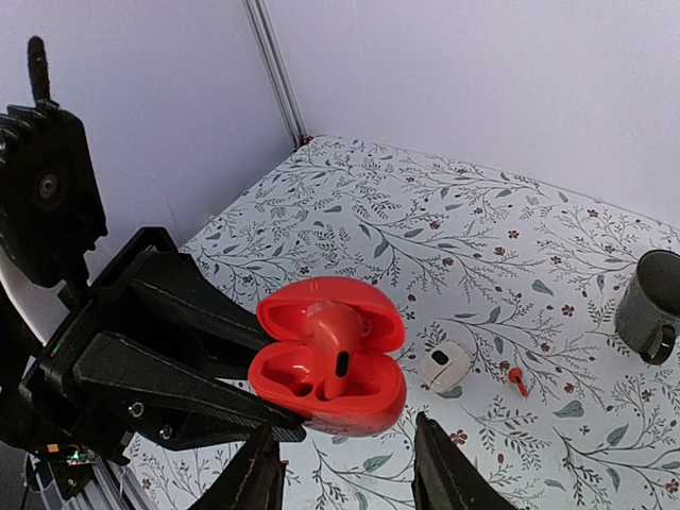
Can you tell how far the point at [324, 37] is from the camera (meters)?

0.61 meters

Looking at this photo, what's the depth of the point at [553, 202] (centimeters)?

50 centimeters

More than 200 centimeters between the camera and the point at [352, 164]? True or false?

false

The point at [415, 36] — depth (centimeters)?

50 centimeters

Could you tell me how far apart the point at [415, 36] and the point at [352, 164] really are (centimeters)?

28 centimeters

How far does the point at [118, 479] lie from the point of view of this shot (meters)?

0.34 meters

